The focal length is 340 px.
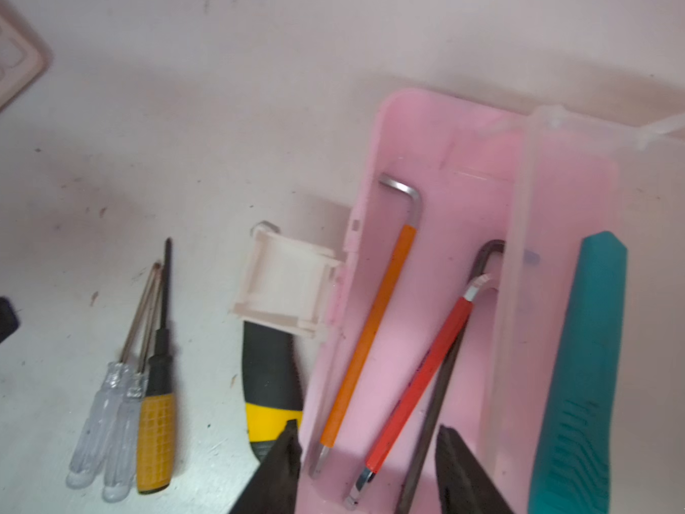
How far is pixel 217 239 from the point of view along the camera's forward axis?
0.275 metres

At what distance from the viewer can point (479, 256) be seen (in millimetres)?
260

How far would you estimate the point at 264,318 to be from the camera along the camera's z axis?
0.190 m

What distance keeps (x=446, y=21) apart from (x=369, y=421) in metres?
0.333

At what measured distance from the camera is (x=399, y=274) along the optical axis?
0.860 ft

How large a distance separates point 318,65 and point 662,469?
0.400 meters

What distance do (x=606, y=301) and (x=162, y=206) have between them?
31.0cm

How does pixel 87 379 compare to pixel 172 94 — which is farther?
pixel 172 94

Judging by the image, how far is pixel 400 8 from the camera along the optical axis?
1.032 feet

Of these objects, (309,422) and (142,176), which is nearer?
(309,422)

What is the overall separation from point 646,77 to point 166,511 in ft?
1.674

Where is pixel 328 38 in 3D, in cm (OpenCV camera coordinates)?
(-1.2, -18.7, 30.9)

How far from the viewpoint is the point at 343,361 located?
25.3 centimetres

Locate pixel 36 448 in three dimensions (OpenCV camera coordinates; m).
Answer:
(-0.213, 0.125, 0.251)

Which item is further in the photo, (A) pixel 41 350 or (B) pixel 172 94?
(B) pixel 172 94

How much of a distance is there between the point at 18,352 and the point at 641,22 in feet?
1.938

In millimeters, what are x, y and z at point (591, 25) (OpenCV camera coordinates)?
(236, -205, 306)

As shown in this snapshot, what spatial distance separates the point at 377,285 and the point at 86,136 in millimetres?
269

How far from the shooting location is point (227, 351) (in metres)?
0.258

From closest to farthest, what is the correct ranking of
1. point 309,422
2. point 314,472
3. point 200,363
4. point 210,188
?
point 309,422, point 314,472, point 200,363, point 210,188

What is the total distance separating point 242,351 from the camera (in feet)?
0.801

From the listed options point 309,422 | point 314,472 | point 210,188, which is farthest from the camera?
point 210,188

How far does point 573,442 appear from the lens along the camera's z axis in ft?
0.500
